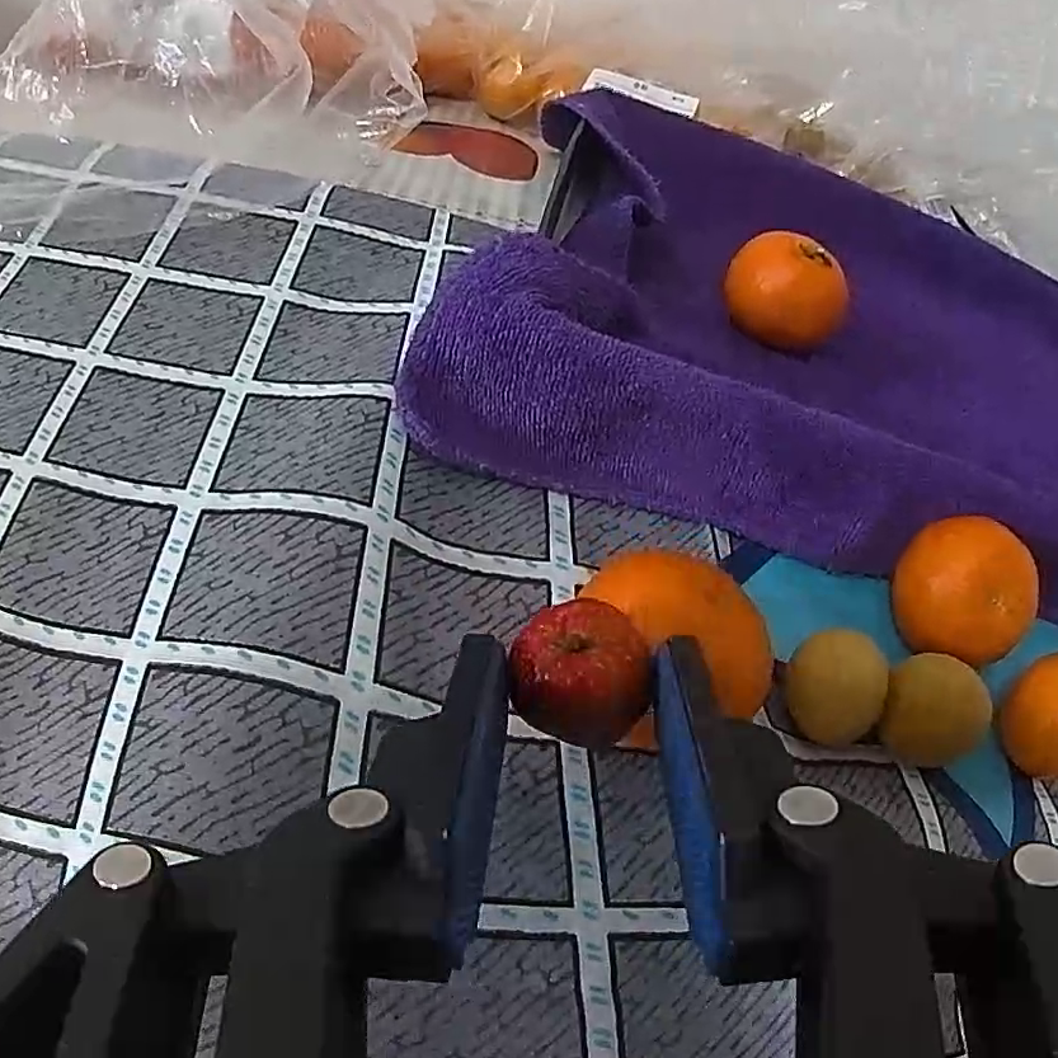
- If you packed items into a bag while scanning the picture left to right, would the big orange at (968, 589) go in after the red apple at (579, 669)?
- Yes
- First claim: the big orange at (968, 589) is closer to the camera than the red apple at (579, 669). Second claim: the red apple at (579, 669) is closer to the camera than the big orange at (968, 589). Which should be accepted, the first claim or the second claim?
- The second claim
- If the image is given a quarter turn counterclockwise, would the red apple at (579, 669) end up below or above the big orange at (968, 589)?
- Below
- Does the red apple at (579, 669) fail to be nearer the camera than the big orange at (968, 589)?
- No
